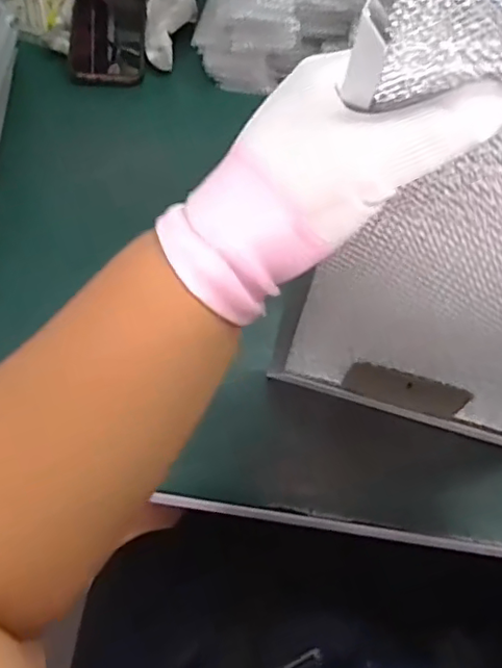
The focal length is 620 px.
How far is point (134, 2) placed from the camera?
736 millimetres

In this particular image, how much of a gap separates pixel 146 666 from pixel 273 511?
15.2 centimetres

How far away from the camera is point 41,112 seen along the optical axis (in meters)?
0.632

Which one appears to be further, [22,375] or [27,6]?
[27,6]

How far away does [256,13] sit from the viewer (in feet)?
1.921

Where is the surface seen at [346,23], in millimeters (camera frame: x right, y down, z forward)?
(95, -314, 616)

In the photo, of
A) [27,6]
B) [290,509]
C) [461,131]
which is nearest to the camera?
[461,131]

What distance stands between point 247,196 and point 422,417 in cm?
31.1

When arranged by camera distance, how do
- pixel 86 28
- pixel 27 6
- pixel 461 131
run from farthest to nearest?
pixel 86 28, pixel 27 6, pixel 461 131

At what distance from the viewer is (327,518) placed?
17.78 inches

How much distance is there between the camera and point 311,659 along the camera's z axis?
0.412 m

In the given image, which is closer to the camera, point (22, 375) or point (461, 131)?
point (461, 131)

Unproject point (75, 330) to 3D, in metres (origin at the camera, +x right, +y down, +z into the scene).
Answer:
(-0.072, -0.002, 0.251)

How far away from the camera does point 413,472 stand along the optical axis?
1.632ft

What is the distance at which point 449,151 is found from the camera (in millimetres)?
218

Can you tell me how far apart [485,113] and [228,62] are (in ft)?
1.615

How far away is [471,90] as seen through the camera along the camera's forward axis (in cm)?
21.6

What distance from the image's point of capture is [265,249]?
0.233m

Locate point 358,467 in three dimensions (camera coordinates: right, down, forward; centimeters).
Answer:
(8.0, 9.9, 48.1)

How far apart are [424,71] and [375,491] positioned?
342mm

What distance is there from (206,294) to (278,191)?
1.85 inches

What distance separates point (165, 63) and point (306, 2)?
164mm
